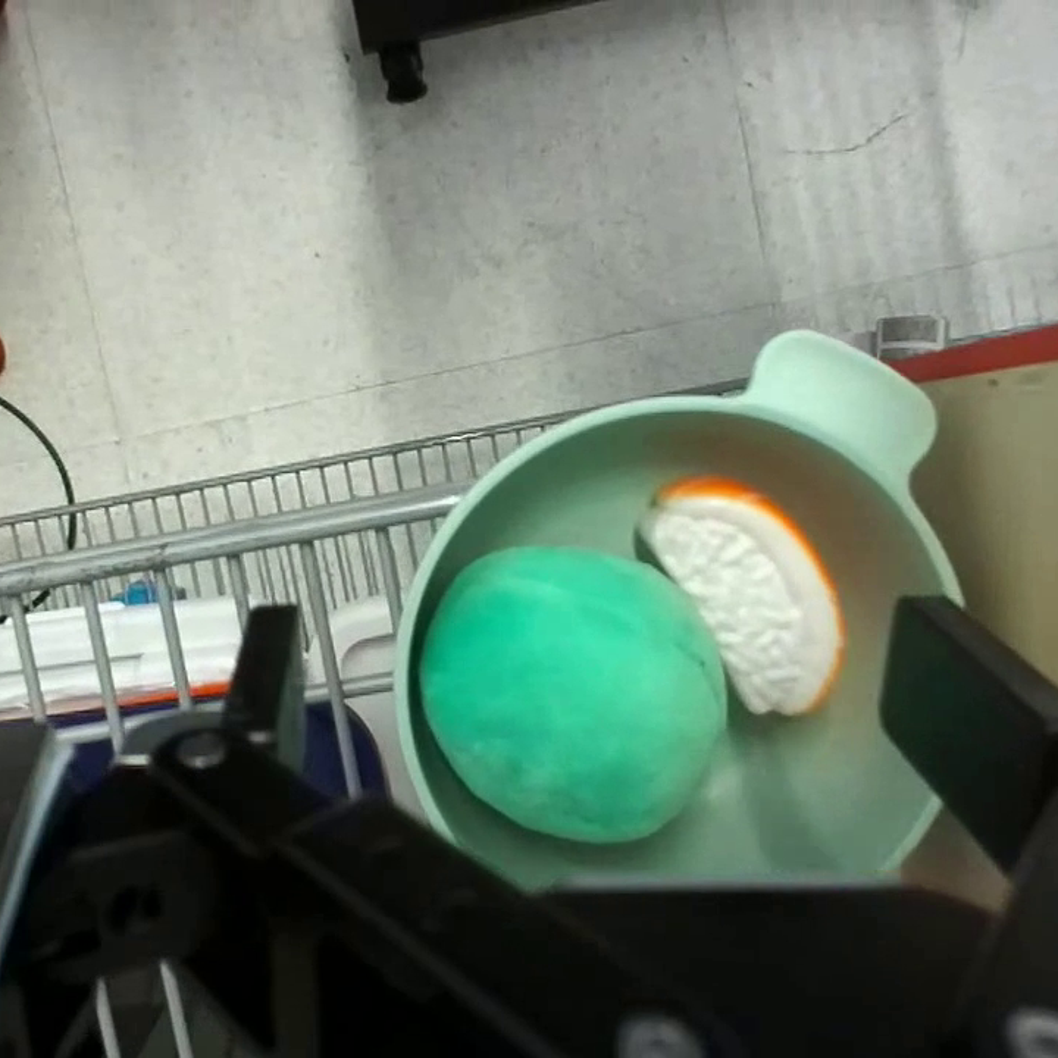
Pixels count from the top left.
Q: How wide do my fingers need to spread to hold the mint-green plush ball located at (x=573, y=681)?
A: Around 63 millimetres, I'd say.
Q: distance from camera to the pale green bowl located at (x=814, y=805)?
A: 243 millimetres or so.
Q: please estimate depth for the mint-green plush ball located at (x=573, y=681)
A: That's 210 millimetres.
